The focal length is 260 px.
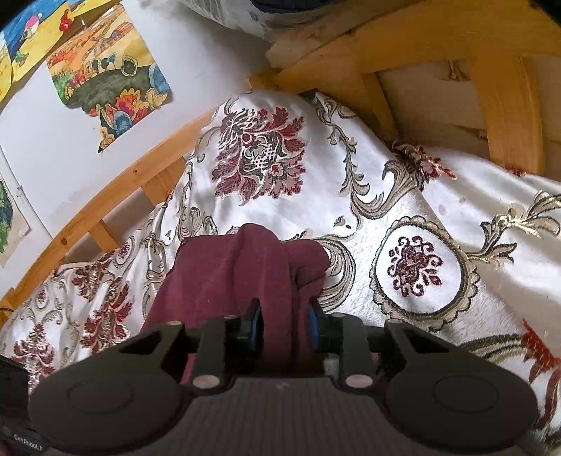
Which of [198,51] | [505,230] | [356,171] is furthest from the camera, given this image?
[198,51]

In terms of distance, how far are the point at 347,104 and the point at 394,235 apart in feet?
0.74

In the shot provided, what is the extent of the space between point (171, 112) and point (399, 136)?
20.20 inches

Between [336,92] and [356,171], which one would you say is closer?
[356,171]

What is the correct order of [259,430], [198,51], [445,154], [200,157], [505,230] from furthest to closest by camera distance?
[198,51] → [200,157] → [445,154] → [505,230] → [259,430]

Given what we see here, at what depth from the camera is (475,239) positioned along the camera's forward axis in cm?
13.4

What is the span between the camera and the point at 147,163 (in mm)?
497

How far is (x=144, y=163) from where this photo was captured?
49.4 cm

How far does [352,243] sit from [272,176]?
15.5cm

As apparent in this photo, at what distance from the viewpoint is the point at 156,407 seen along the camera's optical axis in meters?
0.04

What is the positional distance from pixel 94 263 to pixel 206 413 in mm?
691

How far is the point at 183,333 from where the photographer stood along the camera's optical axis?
0.265 feet

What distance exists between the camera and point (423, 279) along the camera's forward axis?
0.12 m

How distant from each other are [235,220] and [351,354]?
25.6 cm

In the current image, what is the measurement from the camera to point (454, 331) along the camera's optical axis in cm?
8.6

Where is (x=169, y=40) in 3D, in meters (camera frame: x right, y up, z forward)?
(-0.277, 0.491, 0.438)

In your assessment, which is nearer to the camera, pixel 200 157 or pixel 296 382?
pixel 296 382

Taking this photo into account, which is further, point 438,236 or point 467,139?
point 467,139

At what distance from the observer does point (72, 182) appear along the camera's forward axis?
0.50 meters

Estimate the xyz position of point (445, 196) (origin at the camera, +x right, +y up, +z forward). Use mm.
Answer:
(118, 35, 162)

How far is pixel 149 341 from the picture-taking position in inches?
2.90

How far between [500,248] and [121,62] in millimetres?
756

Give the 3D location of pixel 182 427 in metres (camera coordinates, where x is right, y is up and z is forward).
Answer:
(-0.021, -0.037, 0.040)
